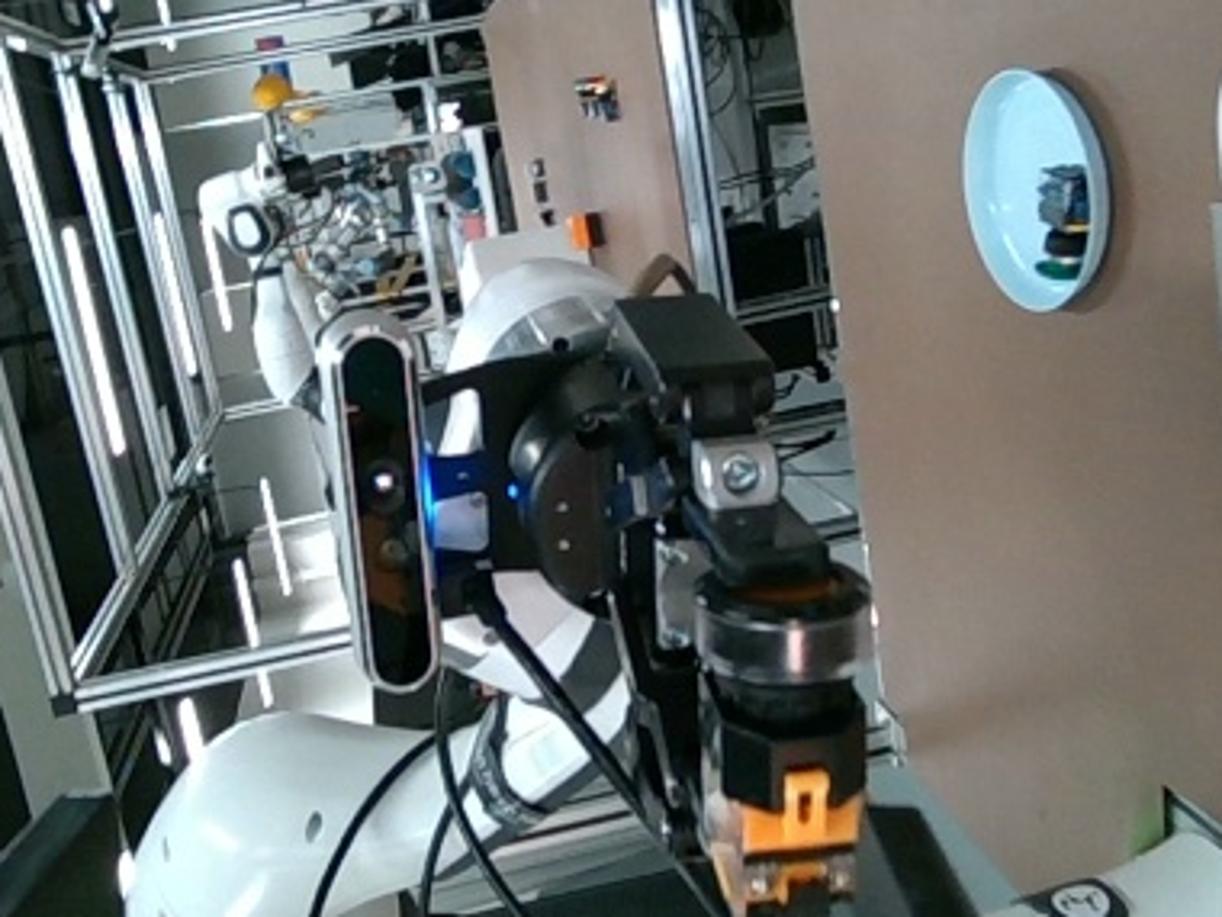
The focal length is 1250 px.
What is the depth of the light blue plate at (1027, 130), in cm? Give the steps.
Real size ≈ 17.5 cm
Opposite edges: (1037, 75), (1037, 310)
Apparent size = 310 - 75 = 235 px
Depth = focal length · real size / apparent size = 1250 · 17.5 / 235 = 93.1 cm
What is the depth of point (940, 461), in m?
1.236
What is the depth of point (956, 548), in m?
1.239
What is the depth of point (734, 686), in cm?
23.2
